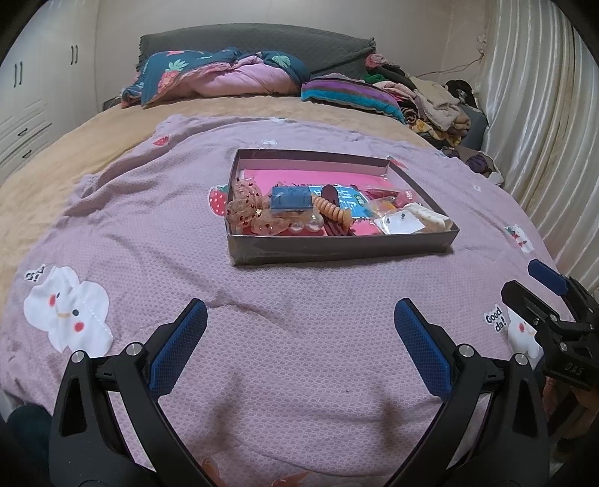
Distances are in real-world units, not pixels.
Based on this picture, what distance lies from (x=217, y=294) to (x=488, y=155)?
203.5 centimetres

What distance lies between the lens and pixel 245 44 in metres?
1.416

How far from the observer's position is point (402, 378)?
0.513 feet

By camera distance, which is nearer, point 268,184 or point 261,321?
point 261,321

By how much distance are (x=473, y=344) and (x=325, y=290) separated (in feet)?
0.603

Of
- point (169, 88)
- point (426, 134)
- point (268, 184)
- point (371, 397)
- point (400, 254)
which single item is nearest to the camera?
point (371, 397)

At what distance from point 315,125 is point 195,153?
0.395 meters

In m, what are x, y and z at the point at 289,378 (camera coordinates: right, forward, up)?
(-0.007, 0.153, -0.106)

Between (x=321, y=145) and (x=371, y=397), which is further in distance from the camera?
(x=321, y=145)

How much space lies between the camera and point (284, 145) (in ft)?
1.558

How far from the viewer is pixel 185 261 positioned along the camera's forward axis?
21.7cm

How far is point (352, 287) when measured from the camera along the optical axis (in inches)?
8.90

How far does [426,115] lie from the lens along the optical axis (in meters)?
1.421

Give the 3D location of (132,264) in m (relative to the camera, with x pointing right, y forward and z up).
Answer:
(-0.180, 0.200, -0.028)

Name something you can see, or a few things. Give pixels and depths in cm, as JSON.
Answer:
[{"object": "jewelry", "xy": [330, 212], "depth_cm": 28.0}, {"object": "box", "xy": [337, 249], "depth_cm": 23.7}, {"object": "bed", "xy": [112, 225], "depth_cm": 24.1}]

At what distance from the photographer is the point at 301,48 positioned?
58.87 inches

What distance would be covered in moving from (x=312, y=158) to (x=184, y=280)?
0.307m

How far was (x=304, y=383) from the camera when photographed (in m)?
0.150
